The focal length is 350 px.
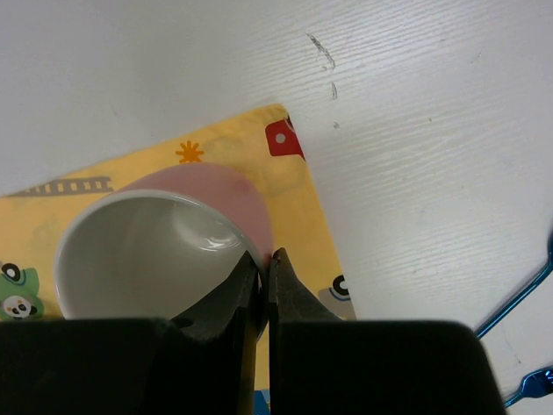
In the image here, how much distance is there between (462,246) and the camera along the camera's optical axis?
0.253m

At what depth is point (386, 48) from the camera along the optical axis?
22.6 cm

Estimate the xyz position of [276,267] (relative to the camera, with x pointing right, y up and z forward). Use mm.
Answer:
(0, -20, 117)

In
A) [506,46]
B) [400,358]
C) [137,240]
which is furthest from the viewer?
[506,46]

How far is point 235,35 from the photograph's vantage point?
0.234 m

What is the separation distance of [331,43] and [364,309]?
0.197m

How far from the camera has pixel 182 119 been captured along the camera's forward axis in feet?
0.824

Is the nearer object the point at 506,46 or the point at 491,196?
the point at 506,46

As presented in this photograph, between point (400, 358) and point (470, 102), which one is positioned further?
point (470, 102)

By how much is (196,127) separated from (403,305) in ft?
0.683

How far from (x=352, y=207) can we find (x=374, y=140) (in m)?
0.050

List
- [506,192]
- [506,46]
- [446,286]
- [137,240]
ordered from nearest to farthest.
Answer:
[137,240], [506,46], [506,192], [446,286]

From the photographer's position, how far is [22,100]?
0.261m

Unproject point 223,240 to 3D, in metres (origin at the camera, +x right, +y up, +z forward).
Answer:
(-0.035, -0.022, 0.229)

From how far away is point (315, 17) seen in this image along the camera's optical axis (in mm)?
226

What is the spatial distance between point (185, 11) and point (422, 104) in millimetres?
172

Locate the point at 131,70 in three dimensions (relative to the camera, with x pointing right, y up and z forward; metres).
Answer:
(-0.103, 0.097, 0.247)

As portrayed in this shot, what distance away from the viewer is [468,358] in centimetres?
3.1

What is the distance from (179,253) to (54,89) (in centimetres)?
16.2

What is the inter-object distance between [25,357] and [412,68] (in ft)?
0.818

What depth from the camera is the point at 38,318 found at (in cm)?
30.3

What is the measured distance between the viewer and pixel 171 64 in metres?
0.243
